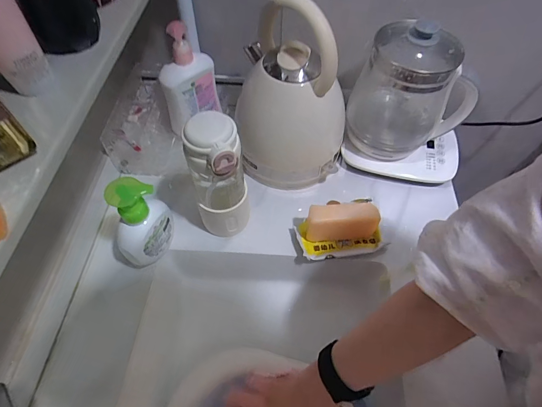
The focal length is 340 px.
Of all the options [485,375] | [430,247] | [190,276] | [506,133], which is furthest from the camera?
[506,133]

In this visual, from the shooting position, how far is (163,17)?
551mm

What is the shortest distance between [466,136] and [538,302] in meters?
0.629

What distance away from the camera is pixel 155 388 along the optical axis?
472 millimetres

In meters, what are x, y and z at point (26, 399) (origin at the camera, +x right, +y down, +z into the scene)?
(-0.296, 0.237, 0.413)

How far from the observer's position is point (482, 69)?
0.611m

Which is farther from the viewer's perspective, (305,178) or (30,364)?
(305,178)

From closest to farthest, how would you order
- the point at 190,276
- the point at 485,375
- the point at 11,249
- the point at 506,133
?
the point at 11,249
the point at 485,375
the point at 190,276
the point at 506,133

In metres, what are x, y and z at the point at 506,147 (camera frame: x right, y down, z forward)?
(0.560, -0.133, 0.812)

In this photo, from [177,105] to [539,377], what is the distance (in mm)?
586

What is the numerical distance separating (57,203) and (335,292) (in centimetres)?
46.2

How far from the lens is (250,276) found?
0.579 m

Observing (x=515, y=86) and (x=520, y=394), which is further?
(x=515, y=86)

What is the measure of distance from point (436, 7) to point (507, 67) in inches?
6.63

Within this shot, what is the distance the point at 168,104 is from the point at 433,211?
0.517 metres

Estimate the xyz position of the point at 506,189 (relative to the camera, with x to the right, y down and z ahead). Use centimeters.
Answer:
(18.0, -1.0, 26.1)

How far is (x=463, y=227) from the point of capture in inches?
10.79

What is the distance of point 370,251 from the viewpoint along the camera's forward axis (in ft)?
1.708

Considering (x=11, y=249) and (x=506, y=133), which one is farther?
(x=506, y=133)

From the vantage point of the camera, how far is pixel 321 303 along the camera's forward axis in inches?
22.00

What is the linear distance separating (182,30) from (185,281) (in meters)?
0.400

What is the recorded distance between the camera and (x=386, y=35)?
0.545m

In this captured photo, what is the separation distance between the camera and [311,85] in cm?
48.0
